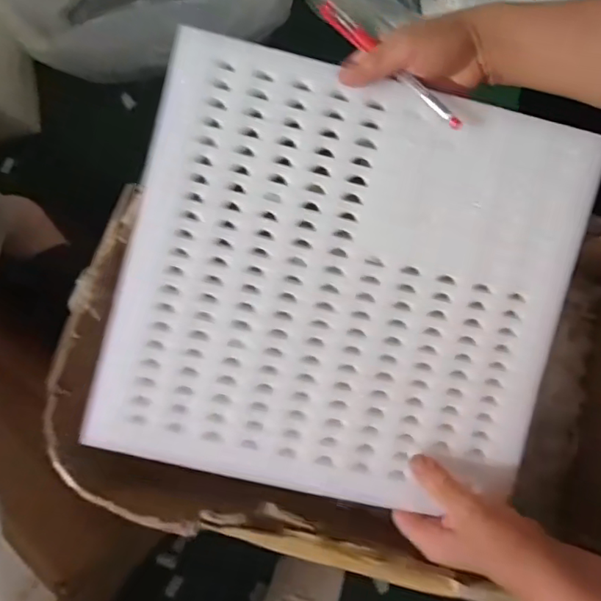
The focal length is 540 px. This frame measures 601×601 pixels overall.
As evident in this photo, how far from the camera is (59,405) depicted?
49.8cm

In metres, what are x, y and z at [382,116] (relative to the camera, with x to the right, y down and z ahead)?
(0.065, -0.145, 0.401)

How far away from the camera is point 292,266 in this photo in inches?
17.10

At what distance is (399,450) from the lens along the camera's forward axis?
445 mm

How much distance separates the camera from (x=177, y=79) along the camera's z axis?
1.372 ft

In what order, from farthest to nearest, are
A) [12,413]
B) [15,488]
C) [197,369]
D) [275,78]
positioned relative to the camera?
[12,413] → [15,488] → [197,369] → [275,78]

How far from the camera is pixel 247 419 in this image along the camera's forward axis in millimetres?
456

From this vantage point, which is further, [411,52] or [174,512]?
[174,512]

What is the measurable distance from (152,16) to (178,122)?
617 mm

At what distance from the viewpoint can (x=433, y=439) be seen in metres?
0.444

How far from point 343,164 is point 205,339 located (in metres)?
0.175

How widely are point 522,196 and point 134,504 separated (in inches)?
15.46

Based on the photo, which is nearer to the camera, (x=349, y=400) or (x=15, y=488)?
(x=349, y=400)

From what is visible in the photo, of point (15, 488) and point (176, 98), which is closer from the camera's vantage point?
point (176, 98)

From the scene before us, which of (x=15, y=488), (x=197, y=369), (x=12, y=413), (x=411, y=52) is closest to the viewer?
(x=411, y=52)

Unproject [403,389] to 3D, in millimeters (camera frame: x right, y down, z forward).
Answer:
(87, 70, 440)

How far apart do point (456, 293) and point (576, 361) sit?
0.237m

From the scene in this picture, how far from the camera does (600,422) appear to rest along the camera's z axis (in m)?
0.616

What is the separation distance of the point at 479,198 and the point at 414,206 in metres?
0.053

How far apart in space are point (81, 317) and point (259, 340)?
0.535ft

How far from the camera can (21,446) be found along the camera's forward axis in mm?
698

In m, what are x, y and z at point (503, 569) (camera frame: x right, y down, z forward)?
(0.154, 0.198, 0.405)

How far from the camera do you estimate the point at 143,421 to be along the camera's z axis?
0.464 m
